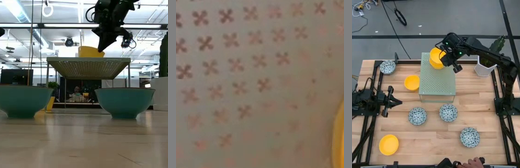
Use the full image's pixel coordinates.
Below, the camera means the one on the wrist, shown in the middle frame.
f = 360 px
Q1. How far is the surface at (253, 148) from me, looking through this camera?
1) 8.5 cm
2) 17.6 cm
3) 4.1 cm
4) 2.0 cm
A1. 2

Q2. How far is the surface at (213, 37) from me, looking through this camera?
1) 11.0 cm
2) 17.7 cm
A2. 2

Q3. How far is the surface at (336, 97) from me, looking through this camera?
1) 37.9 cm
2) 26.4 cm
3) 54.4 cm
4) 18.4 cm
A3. 4

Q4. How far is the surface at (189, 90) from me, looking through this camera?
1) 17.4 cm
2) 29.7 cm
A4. 1

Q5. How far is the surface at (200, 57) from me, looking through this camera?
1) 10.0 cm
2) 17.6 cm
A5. 2

